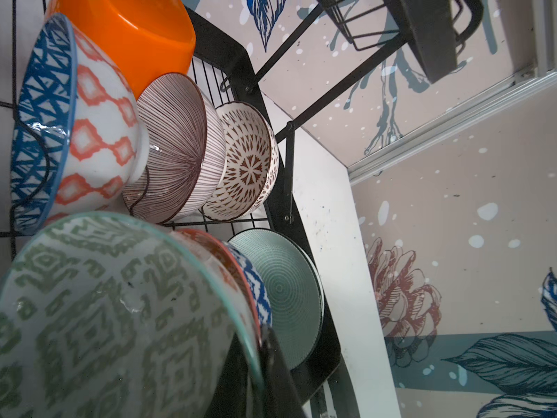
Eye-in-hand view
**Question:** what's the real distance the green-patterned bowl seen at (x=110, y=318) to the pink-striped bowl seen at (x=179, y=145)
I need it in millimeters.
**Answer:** roughly 154 millimeters

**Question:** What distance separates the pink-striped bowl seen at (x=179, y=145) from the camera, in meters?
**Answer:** Maybe 0.222 meters.

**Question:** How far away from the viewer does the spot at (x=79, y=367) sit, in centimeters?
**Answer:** Around 10.9 centimeters.

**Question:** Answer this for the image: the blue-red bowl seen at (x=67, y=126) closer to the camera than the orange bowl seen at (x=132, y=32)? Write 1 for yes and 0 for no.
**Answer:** 1

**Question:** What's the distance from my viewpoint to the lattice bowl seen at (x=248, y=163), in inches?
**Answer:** 10.5 inches from the camera.

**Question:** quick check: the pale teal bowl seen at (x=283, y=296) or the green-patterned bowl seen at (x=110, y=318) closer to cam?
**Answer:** It looks like the green-patterned bowl is nearer.

